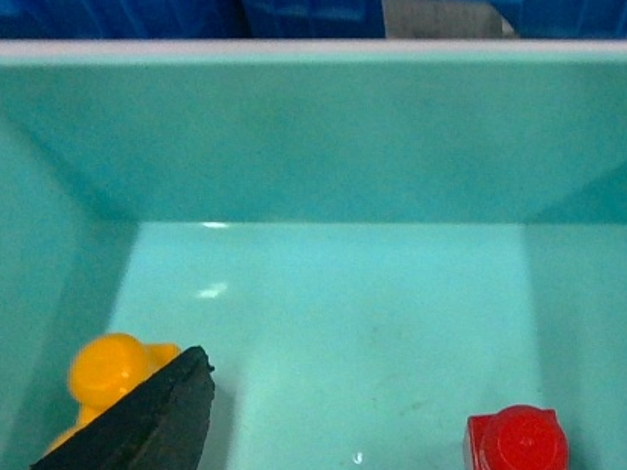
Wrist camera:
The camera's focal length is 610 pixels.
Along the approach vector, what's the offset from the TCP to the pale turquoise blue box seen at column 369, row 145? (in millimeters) Estimated 158 millimeters.
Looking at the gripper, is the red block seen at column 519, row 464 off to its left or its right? right
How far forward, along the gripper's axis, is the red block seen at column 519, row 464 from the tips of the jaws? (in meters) About 0.047 meters.
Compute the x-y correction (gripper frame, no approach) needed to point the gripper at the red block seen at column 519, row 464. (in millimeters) Aligning the claw with the red block seen at column 519, row 464 in gripper coordinates takes 24 millimeters to the right and 80 millimeters down.
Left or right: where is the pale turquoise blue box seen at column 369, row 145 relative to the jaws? Left, that's it.
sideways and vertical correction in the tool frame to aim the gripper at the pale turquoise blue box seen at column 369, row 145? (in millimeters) Move the gripper 26 millimeters to the left and 24 millimeters down.
